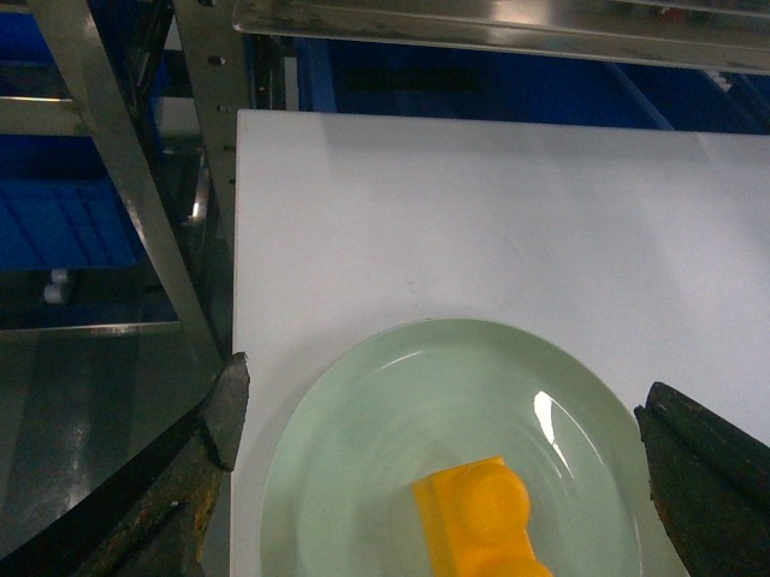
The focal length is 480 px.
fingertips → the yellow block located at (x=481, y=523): 8.3 cm
